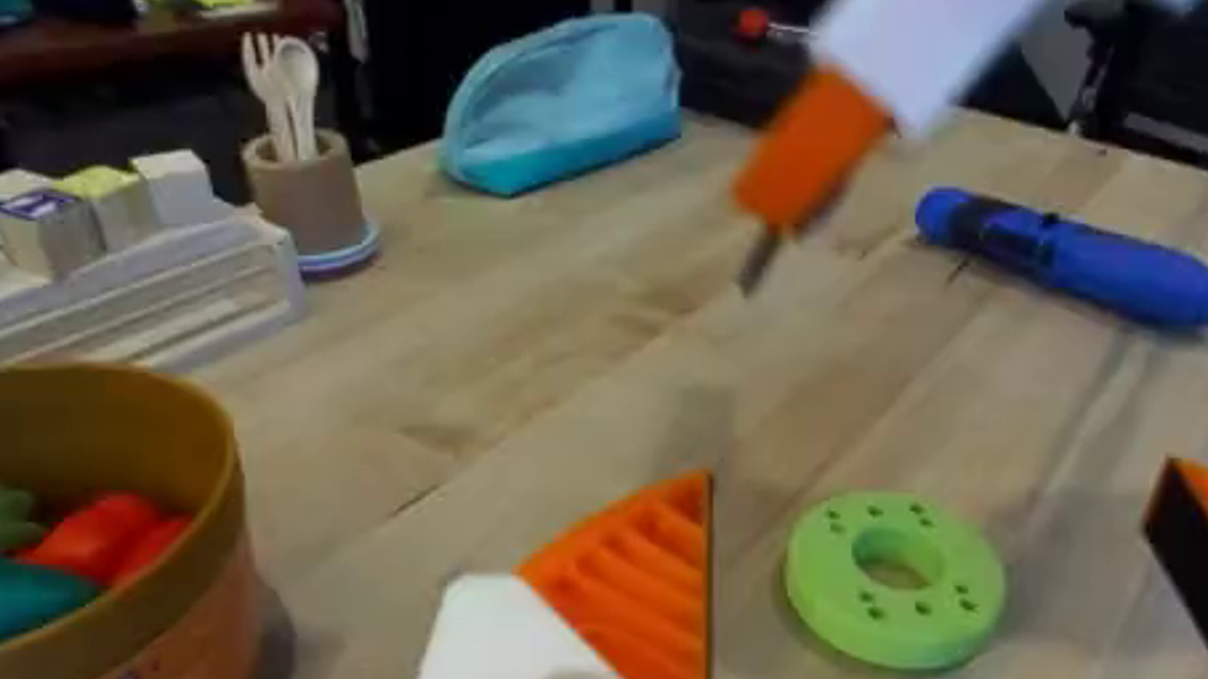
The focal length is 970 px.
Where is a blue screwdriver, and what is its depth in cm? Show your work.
Position in the image: (1132, 275)
Opposite edges: (1079, 293), (1100, 230)
Apparent size = √((1100 − 1079)² + (293 − 230)²) = 66 px
Real size ≈ 4.1 cm
Depth = focal length × real size ÷ apparent size = 970 × 4.1 ÷ 66 = 60.3 cm
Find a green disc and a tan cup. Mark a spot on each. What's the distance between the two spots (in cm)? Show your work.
Green disc: pixel (895, 571), depth ≈ 40.8 cm
Tan cup: pixel (304, 190), depth ≈ 55.3 cm
Gap in the image plane ≈ 36.7 cm
Depth gap = 55.3 − 40.8 = 14.5 cm
Total distance = √(gap in the image plane² + depth gap²) = √(36.7² + 14.5²) = 39.5 cm
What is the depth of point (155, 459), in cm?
34.1
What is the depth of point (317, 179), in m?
0.555
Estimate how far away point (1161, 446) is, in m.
0.507
